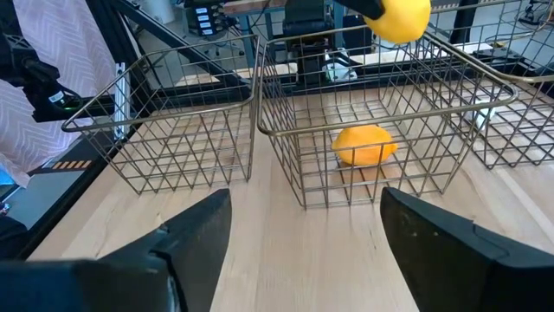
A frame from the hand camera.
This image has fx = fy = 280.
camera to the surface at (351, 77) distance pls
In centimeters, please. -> 55.7 cm.
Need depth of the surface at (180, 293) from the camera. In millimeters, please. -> 67 mm.
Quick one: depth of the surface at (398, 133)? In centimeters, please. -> 41.7 cm.
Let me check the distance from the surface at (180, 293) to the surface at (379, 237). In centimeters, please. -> 25.3 cm.
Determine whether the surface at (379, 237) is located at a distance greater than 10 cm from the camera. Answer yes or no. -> Yes.
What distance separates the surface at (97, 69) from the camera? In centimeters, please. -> 263.2 cm.
